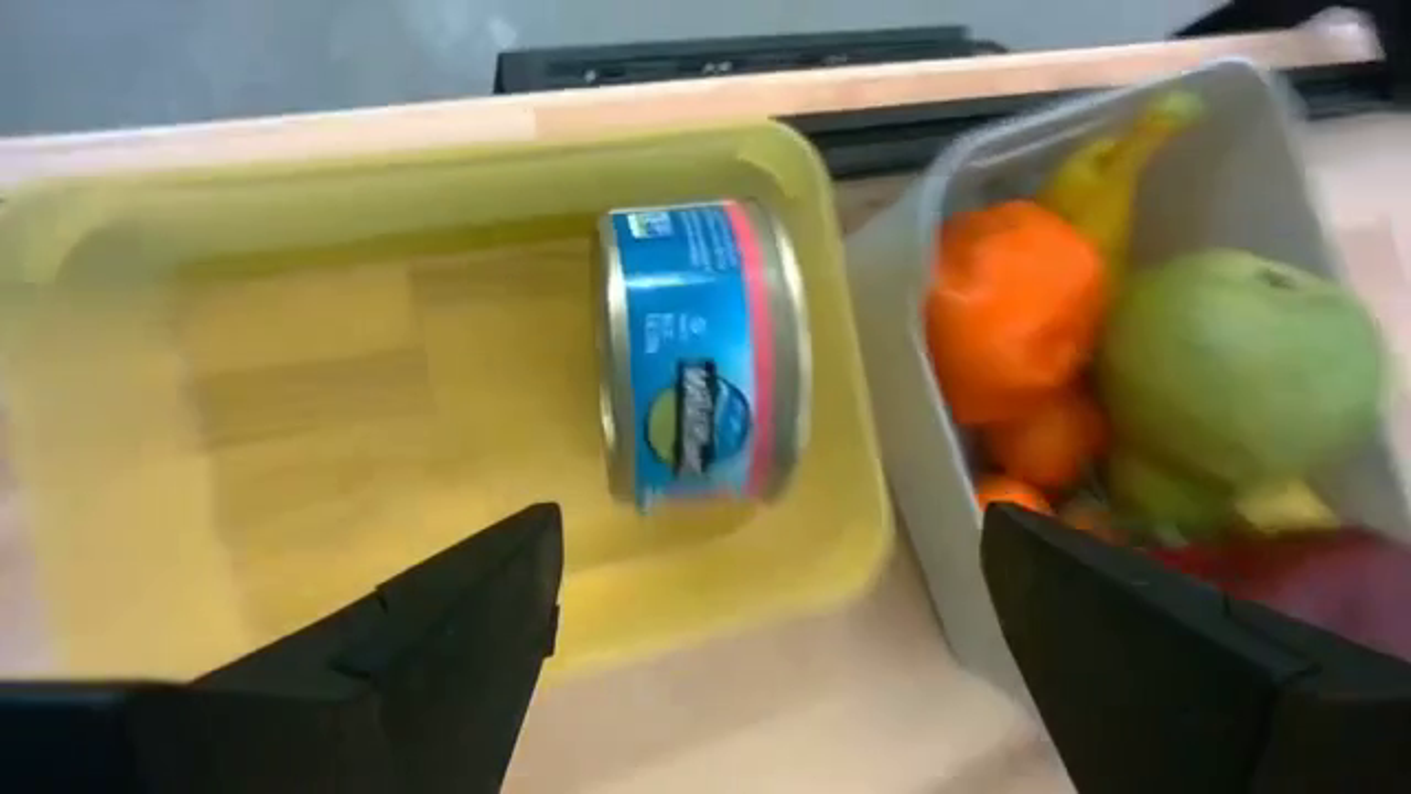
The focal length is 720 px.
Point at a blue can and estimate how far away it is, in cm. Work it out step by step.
Location: (702, 356)
Opposite edges: (703, 204), (706, 499)
Size in pixels = sqrt((706 - 703)^2 + (499 - 204)^2) = 295 px
Real size: about 7.0 cm
Depth = focal length * real size / size in pixels = 720 * 7.0 / 295 = 17.1 cm
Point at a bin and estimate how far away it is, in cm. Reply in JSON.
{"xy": [916, 420], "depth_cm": 22.1}
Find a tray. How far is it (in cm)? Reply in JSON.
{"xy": [133, 331], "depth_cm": 19.1}
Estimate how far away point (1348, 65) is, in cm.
31.3
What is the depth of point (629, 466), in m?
0.165
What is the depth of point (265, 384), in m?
0.206
